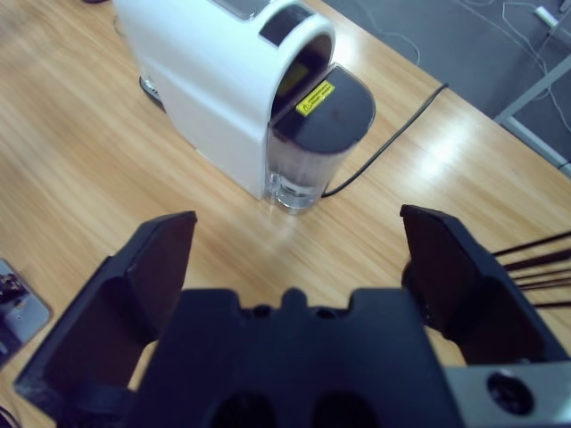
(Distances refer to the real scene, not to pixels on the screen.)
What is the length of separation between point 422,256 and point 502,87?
6.976 ft

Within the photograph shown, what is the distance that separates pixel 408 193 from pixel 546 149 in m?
1.616

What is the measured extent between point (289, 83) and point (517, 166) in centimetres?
46.5

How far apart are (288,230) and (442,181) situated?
0.275m

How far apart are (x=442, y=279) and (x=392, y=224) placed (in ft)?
1.087

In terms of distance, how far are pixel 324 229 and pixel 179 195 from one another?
0.690 feet

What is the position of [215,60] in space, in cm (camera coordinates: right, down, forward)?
(-6.3, -13.7, 21.7)

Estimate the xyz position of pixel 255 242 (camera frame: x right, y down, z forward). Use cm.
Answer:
(-5.1, 2.2, 36.5)

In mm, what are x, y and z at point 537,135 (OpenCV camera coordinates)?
(1420, -534, 1502)

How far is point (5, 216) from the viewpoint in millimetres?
332

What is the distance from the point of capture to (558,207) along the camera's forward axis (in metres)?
0.456

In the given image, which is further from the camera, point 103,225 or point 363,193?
point 363,193

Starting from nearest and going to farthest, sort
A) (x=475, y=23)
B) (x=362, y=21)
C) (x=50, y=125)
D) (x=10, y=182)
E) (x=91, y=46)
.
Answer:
(x=10, y=182)
(x=50, y=125)
(x=91, y=46)
(x=362, y=21)
(x=475, y=23)

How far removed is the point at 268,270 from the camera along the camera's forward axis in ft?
1.167

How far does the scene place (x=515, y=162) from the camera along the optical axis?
473 mm

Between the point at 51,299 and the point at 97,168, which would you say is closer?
the point at 51,299

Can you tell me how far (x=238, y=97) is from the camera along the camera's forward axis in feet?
0.745

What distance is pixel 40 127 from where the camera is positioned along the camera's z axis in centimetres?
37.5

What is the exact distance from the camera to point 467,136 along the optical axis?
0.476 metres

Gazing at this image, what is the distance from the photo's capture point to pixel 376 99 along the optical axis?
0.475m

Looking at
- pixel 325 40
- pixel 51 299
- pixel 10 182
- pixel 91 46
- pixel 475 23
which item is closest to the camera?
pixel 325 40

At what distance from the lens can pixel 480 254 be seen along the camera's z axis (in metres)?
0.077
